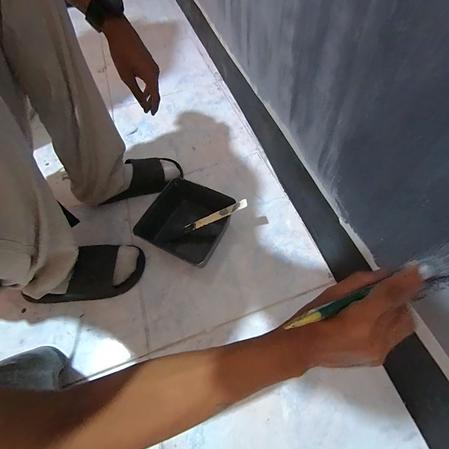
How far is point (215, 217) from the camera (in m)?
0.460
